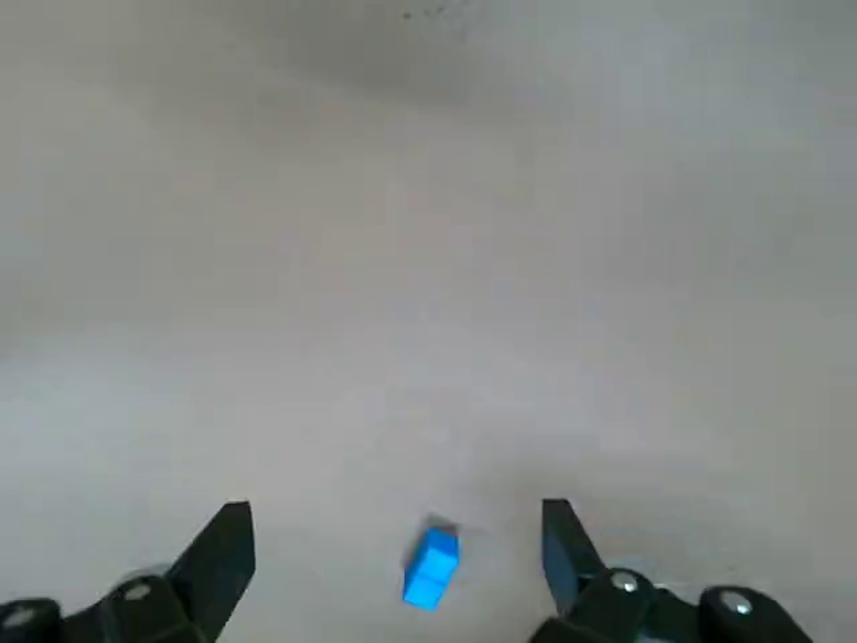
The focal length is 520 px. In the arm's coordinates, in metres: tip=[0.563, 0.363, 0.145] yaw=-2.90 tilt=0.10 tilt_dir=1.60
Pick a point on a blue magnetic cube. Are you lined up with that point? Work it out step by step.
Blue magnetic cube: pixel (433, 565)
Spot straight below the gripper: (421, 369)
Offset right in the image ≈ 0.007 m
Offset up in the image ≈ -0.113 m
Image right, in the arm's axes = (cos(yaw), sin(yaw)) = (cos(-2.90), sin(-2.90)) = (-0.971, -0.239)
Image up, in the arm's axes = (-sin(yaw), cos(yaw)) = (0.239, -0.971)
Move = offset right × image right + offset up × image up = 0.007 × (-0.971, -0.239) + (-0.113) × (0.239, -0.971) = (-0.034, 0.108) m
Target = tip + move = (0.563, 0.363) + (-0.034, 0.108) = (0.529, 0.471) m
Length of the move = √((-0.034)² + 0.108²) = 0.113 m
Lined up (within 0.02 m)? 0.113 ≥ 0.02, so no
